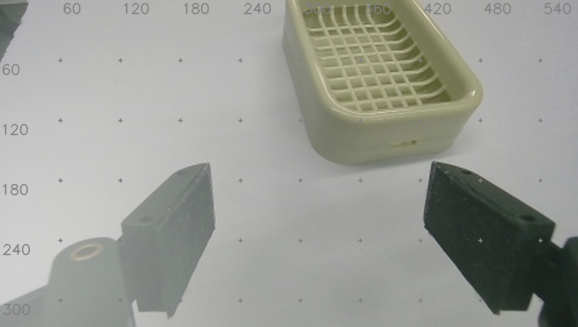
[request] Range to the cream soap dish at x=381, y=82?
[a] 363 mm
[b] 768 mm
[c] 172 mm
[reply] [c] 172 mm
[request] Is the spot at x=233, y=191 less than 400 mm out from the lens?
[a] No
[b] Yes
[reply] [b] Yes
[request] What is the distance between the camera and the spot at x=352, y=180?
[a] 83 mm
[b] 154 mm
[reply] [b] 154 mm
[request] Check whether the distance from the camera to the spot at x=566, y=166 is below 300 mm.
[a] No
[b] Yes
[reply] [b] Yes
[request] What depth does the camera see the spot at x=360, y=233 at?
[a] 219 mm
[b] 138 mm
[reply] [b] 138 mm
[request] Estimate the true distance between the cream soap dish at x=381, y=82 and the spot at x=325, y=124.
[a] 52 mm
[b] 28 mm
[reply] [a] 52 mm
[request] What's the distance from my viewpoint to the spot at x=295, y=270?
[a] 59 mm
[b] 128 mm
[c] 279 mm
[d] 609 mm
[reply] [b] 128 mm
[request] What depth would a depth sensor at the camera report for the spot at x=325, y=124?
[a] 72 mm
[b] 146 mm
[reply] [b] 146 mm
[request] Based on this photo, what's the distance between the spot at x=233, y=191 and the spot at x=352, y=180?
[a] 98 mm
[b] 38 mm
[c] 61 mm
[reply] [c] 61 mm
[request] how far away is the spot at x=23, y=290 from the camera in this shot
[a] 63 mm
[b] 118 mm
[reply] [b] 118 mm
